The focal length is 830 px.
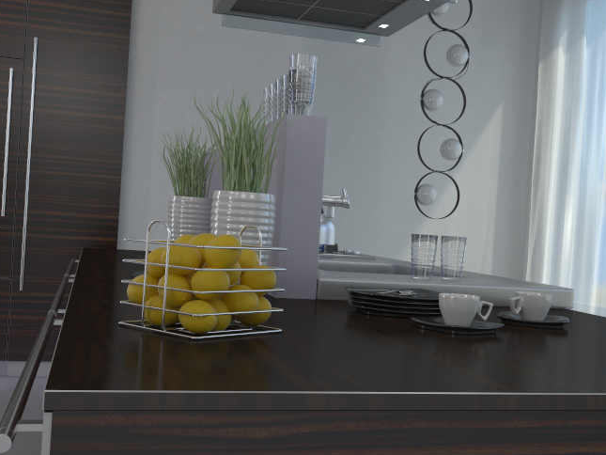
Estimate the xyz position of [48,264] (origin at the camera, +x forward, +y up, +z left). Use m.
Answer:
(5.10, -0.22, 1.53)

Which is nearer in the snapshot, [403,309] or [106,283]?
[403,309]

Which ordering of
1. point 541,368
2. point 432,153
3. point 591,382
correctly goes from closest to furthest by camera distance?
point 591,382 < point 541,368 < point 432,153

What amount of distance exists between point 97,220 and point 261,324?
387 centimetres

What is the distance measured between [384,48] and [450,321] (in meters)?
5.25

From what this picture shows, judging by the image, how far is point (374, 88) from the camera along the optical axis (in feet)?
21.5

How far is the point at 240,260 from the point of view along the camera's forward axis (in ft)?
4.58

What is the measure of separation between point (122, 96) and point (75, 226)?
33.2 inches

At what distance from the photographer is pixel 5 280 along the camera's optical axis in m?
5.04

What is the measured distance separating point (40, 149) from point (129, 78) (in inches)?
27.2

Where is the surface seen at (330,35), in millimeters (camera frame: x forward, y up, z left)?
(4216, 969, -139)

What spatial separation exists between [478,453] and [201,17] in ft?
15.6

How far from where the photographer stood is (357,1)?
372 centimetres

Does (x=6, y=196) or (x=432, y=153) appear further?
(x=432, y=153)

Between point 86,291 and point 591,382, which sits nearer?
point 591,382

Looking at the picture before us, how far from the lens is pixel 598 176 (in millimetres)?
5790

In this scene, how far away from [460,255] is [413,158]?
175 inches

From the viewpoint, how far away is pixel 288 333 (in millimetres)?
1389

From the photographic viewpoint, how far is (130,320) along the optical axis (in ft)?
4.72

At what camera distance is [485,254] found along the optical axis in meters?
6.81

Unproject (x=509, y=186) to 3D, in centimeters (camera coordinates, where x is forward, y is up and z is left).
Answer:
(685, 34, -171)

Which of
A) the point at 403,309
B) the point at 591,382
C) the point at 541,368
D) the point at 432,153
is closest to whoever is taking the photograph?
the point at 591,382

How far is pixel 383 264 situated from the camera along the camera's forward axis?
3148 mm
